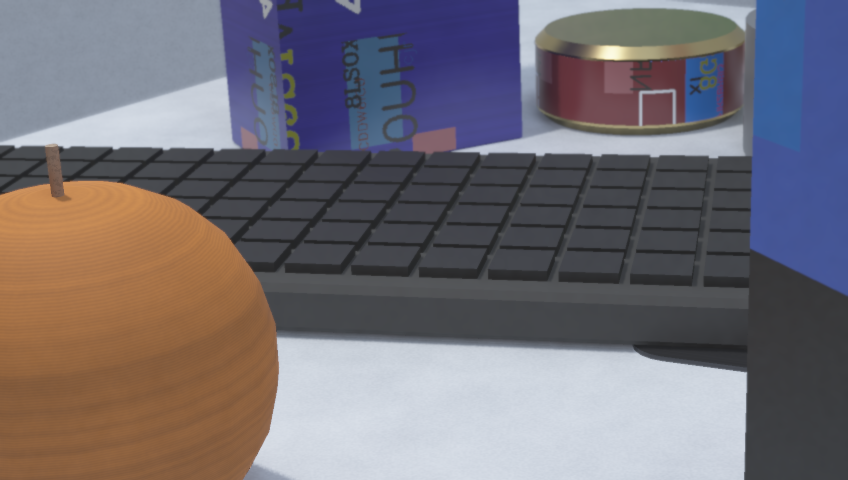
more distant: the spot at pixel 719,327 or the can located at 640,71	can located at 640,71
closer: the spot at pixel 233,263 or the spot at pixel 743,23	spot at pixel 233,263
the can located at 640,71 ↔ the spot at pixel 349,376 distance (inches)	9.3
the spot at pixel 529,65 depth (from camera) (inches)	28.3
farther from viewpoint the spot at pixel 717,36 vs the spot at pixel 349,376	spot at pixel 717,36
